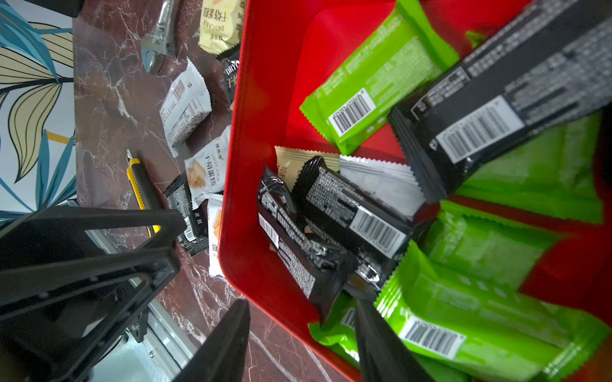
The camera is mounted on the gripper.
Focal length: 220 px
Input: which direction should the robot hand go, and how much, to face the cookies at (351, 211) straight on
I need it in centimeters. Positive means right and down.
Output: (3, -2)
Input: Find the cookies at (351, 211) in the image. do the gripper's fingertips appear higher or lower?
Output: lower
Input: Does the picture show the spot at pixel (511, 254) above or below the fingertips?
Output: above
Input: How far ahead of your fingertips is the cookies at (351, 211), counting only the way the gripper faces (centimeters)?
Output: 4
